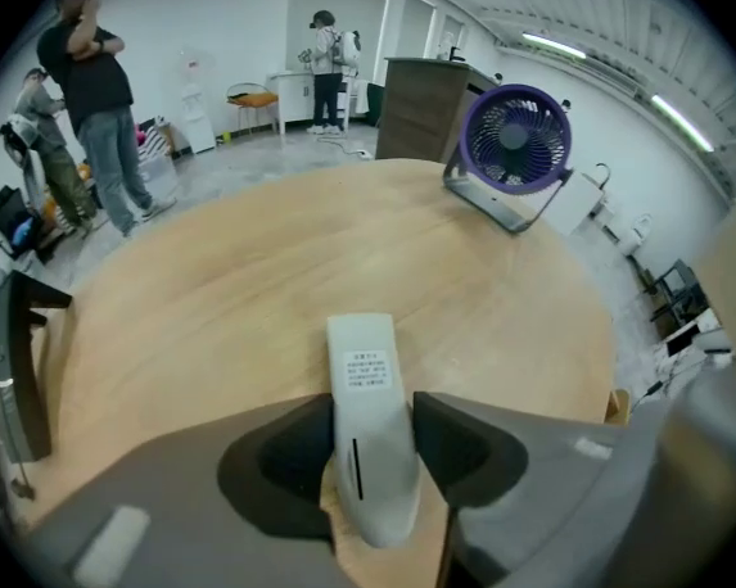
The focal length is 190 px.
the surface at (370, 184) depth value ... 0.257 meters
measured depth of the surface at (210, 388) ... 0.095 meters
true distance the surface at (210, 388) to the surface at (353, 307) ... 0.114 meters
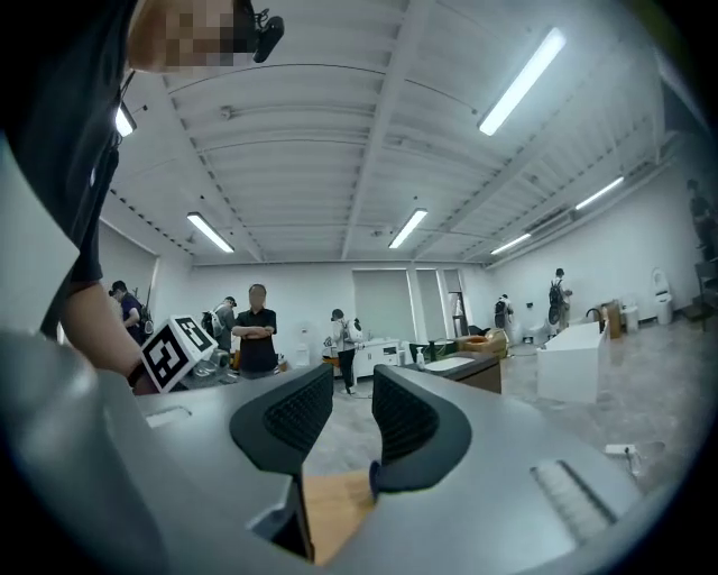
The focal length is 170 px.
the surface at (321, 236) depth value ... 3.148 meters
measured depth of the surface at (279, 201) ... 2.094 meters
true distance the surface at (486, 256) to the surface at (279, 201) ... 5.272 meters
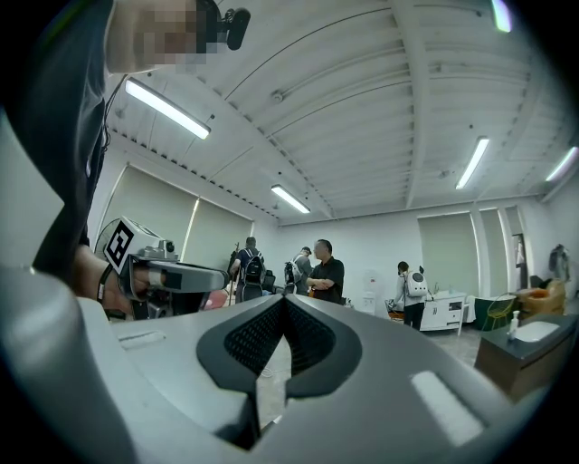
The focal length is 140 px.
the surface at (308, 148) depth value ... 1.737 meters
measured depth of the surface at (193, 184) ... 2.492 meters
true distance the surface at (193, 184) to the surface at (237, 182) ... 0.983 meters
